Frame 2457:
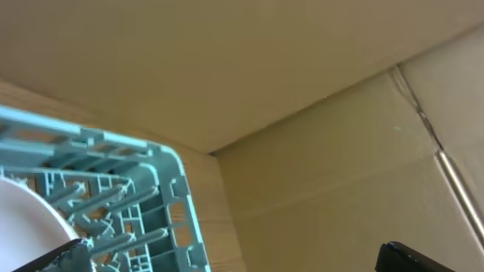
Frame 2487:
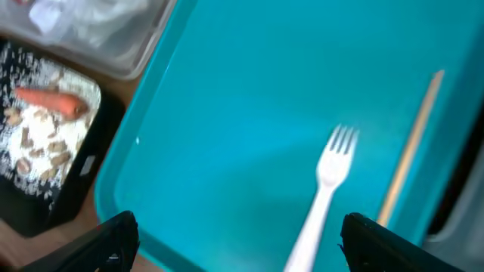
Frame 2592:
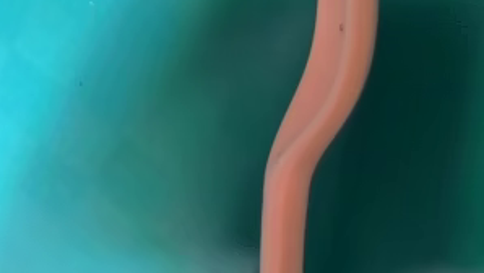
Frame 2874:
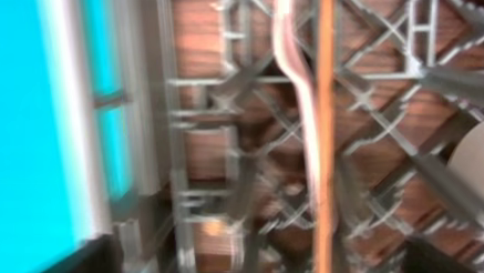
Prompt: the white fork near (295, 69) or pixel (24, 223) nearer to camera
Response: white fork near (295, 69)

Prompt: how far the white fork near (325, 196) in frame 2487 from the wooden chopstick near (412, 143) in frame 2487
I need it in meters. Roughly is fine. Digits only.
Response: 0.09

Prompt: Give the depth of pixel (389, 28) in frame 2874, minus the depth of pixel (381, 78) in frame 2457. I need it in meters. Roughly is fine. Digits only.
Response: -0.44

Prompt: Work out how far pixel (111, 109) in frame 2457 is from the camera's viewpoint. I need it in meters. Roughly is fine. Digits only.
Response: 0.48

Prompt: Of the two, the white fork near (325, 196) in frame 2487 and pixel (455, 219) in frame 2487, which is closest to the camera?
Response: pixel (455, 219) in frame 2487

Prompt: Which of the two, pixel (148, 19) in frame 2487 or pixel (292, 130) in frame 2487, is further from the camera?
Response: pixel (148, 19) in frame 2487

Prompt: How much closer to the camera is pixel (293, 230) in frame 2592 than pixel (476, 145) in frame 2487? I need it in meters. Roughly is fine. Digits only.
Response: 0.09

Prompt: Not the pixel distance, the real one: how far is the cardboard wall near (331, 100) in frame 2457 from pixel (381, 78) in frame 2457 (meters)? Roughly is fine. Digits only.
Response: 0.11

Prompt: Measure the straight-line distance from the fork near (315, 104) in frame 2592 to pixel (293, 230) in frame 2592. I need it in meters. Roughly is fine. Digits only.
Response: 0.02

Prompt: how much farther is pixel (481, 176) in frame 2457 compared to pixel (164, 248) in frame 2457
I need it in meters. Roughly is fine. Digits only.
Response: 0.14

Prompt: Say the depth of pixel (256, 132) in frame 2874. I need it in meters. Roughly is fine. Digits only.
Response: 0.23

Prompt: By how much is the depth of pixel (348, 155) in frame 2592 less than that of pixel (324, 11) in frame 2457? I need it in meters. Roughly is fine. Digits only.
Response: 0.31

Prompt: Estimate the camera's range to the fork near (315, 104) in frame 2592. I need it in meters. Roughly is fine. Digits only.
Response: 0.09

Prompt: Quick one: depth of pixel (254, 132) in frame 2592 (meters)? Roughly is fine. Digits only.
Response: 0.09

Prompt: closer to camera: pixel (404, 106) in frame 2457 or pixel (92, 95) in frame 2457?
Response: pixel (92, 95) in frame 2457

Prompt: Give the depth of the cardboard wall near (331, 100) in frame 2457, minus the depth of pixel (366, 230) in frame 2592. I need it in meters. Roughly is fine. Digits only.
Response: 0.57

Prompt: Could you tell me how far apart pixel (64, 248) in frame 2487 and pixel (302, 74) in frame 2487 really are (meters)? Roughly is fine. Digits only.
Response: 0.23

